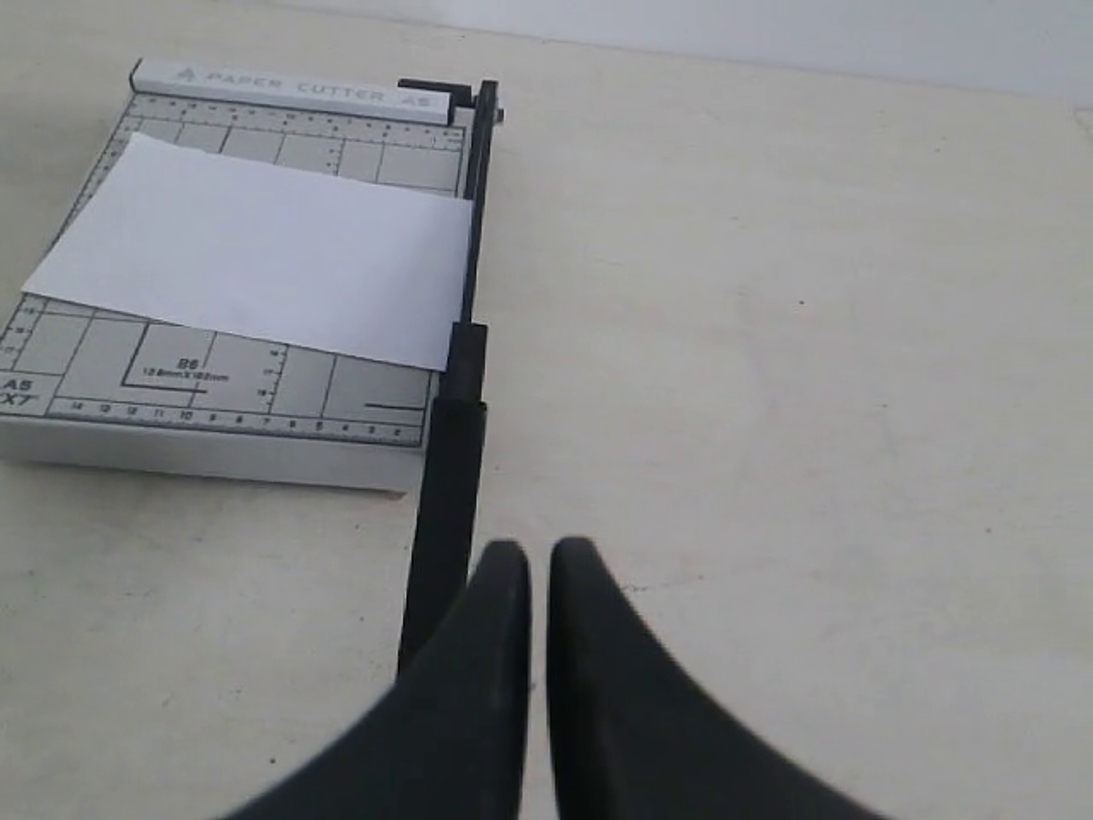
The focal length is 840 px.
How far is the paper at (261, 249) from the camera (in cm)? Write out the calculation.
Real span ≈ 17.6 cm
Opposite edges: (83, 213), (461, 291)
Apparent span = √((461 - 83)² + (291 - 213)²) = 386 px
Depth = focal length · real span / apparent span = 840 · 17.6 / 386 = 38.3 cm
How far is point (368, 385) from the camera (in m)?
0.345
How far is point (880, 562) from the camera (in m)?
0.359
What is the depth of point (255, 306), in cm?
36.3
